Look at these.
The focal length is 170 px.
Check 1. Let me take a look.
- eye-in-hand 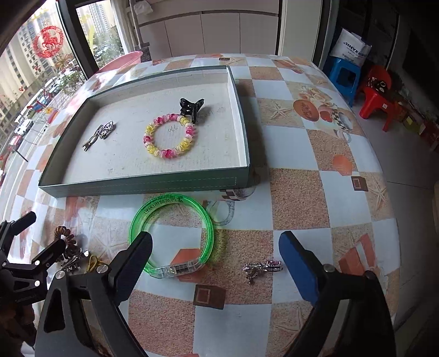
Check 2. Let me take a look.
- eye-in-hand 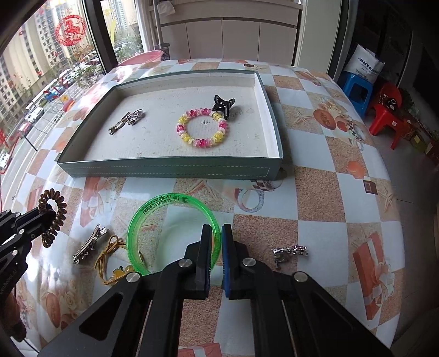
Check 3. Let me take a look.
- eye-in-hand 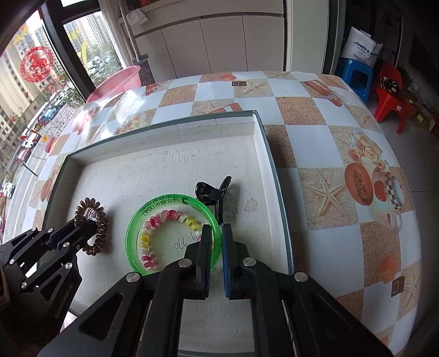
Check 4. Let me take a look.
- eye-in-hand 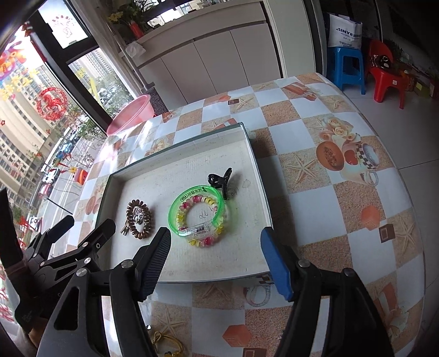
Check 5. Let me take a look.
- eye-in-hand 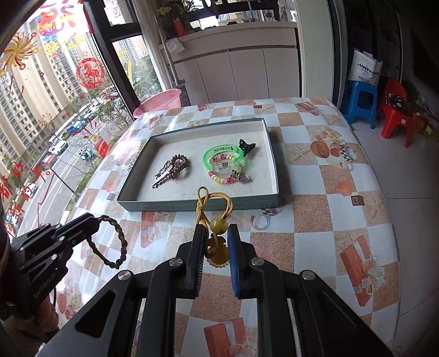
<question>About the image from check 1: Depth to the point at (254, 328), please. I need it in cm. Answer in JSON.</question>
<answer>{"result_cm": 10.1}</answer>
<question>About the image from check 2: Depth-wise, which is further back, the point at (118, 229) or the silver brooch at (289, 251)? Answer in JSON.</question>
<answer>{"result": "point at (118, 229)"}</answer>
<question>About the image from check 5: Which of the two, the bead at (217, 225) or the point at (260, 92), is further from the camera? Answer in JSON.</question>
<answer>{"result": "point at (260, 92)"}</answer>
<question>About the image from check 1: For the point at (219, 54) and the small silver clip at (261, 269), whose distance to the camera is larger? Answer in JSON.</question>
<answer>{"result": "point at (219, 54)"}</answer>
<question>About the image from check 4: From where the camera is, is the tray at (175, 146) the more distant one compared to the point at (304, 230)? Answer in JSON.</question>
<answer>{"result": true}</answer>
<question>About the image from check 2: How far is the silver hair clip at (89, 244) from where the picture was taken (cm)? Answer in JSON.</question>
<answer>{"result_cm": 13.4}</answer>
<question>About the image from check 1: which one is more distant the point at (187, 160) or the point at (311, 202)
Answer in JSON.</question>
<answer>{"result": "point at (187, 160)"}</answer>
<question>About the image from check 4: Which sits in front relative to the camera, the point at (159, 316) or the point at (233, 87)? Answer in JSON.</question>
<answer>{"result": "point at (159, 316)"}</answer>
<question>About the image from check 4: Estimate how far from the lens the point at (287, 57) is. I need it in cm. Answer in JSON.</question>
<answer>{"result_cm": 86.2}</answer>
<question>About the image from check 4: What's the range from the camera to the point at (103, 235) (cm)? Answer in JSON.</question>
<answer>{"result_cm": 13.3}</answer>
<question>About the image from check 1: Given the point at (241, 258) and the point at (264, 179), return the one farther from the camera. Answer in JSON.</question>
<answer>{"result": "point at (264, 179)"}</answer>
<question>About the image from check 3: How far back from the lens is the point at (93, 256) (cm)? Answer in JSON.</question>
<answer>{"result_cm": 14.1}</answer>
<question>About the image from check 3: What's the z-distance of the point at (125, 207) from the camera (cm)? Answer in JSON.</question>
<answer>{"result_cm": 16.3}</answer>
